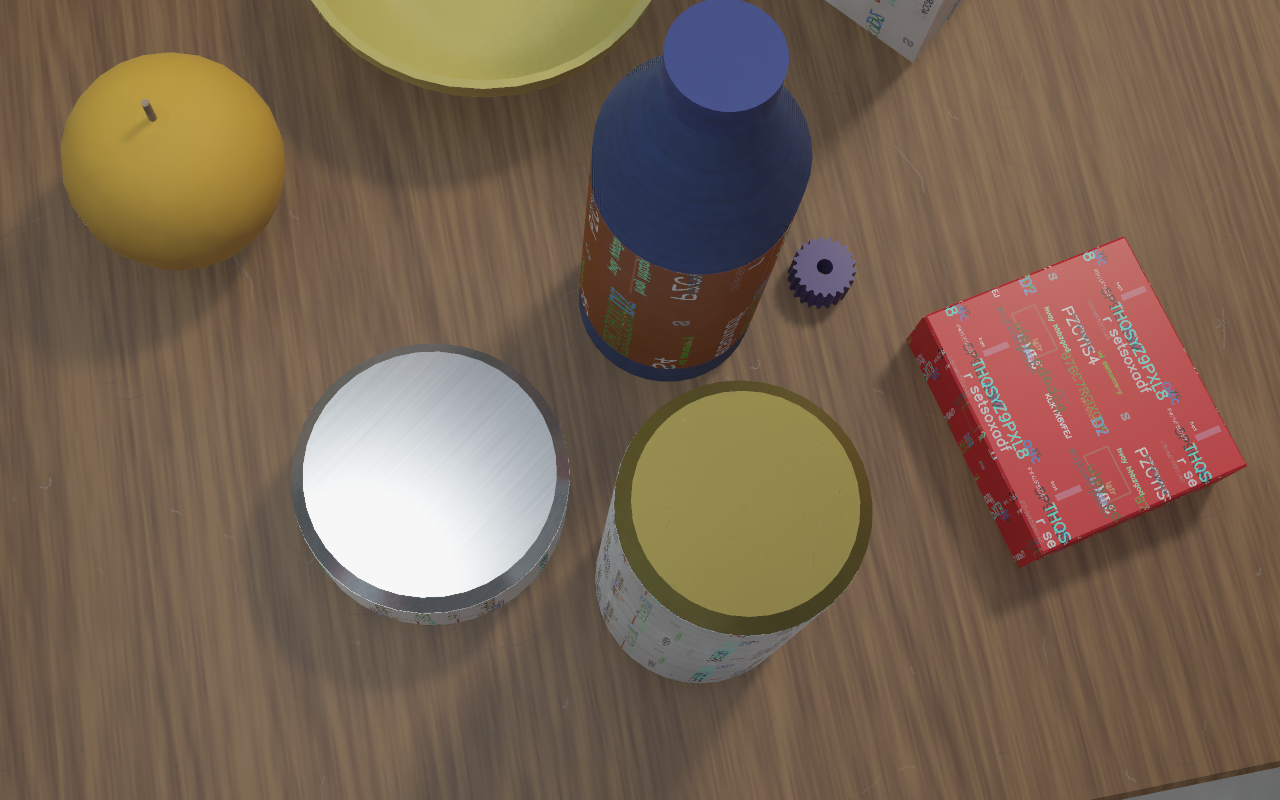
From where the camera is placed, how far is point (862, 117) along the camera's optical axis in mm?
566

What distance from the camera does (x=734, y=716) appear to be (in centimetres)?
50.5

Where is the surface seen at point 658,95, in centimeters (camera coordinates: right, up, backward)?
(0.5, 7.6, -39.6)

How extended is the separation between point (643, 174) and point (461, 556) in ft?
0.45

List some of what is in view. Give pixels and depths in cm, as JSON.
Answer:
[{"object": "gear", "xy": [825, 263], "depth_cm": 54.0}, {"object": "box", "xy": [1073, 400], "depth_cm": 51.4}]

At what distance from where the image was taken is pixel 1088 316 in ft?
1.71

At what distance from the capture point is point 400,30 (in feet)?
1.82

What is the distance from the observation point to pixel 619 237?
0.43 metres

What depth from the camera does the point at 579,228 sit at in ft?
1.79

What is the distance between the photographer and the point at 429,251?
541 millimetres

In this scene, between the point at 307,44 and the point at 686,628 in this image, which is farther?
the point at 307,44

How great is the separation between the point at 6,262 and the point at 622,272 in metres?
0.22

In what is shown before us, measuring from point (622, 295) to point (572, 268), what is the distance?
0.248ft

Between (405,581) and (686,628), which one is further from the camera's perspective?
(405,581)

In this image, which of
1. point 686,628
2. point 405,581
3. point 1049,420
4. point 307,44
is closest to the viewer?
point 686,628

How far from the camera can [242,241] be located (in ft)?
1.66

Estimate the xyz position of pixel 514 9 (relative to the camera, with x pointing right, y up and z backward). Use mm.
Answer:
(-45, 139, -564)

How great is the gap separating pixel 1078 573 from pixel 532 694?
0.604 ft
